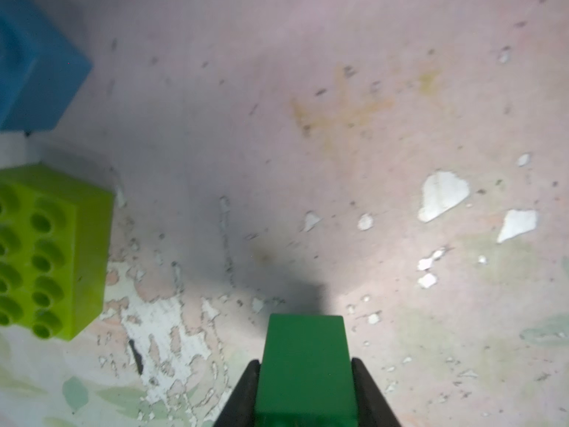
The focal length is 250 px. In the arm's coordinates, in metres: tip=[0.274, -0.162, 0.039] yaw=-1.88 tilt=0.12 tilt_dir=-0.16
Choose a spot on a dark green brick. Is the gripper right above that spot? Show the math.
Dark green brick: at (305, 340)
Spot straight below the gripper: (306, 312)
Offset right in the picture: about 0.001 m
Offset up in the picture: about 0.010 m (measured in the arm's xy plane; from this camera angle, the point appears below the landing spot)
Picture right, in the arm's axes = (cos(yaw), sin(yaw)) = (cos(-1.88), sin(-1.88)) = (-0.304, -0.953)
Picture up, in the arm's axes = (-sin(yaw), cos(yaw)) = (0.953, -0.304)
Move = offset right * picture right + offset up * picture up = 0.001 * (-0.304, -0.953) + 0.010 * (0.953, -0.304) = (0.009, -0.004) m
New position = tip + move = (0.274, -0.162) + (0.009, -0.004) = (0.283, -0.166) m
Distance to move = sqrt(0.009^2 + (-0.004)^2) = 0.010 m
Lined up (within 0.02 m)? 0.010 < 0.02, so yes
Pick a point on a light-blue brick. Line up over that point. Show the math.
Light-blue brick: at (16, 61)
Spot straight below the gripper: (306, 312)
Offset right in the picture: about -0.083 m
Offset up in the picture: about 0.096 m
Picture right, in the arm's axes = (cos(yaw), sin(yaw)) = (cos(-1.88), sin(-1.88)) = (-0.304, -0.953)
Picture up, in the arm's axes = (-sin(yaw), cos(yaw)) = (0.953, -0.304)
Move = offset right * picture right + offset up * picture up = -0.083 * (-0.304, -0.953) + 0.096 * (0.953, -0.304) = (0.117, 0.050) m
New position = tip + move = (0.274, -0.162) + (0.117, 0.050) = (0.391, -0.112) m
Distance to move = sqrt(0.117^2 + 0.050^2) = 0.127 m
Lined up already (within 0.02 m)? 0.127 >= 0.02, so no
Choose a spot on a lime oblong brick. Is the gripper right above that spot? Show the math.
Lime oblong brick: at (46, 252)
Spot straight below the gripper: (306, 312)
Offset right in the picture: about -0.094 m
Offset up in the picture: about 0.039 m
Picture right, in the arm's axes = (cos(yaw), sin(yaw)) = (cos(-1.88), sin(-1.88)) = (-0.304, -0.953)
Picture up, in the arm's axes = (-sin(yaw), cos(yaw)) = (0.953, -0.304)
Move = offset right * picture right + offset up * picture up = -0.094 * (-0.304, -0.953) + 0.039 * (0.953, -0.304) = (0.066, 0.078) m
New position = tip + move = (0.274, -0.162) + (0.066, 0.078) = (0.340, -0.084) m
Distance to move = sqrt(0.066^2 + 0.078^2) = 0.102 m
Lined up (within 0.02 m)? 0.102 >= 0.02, so no
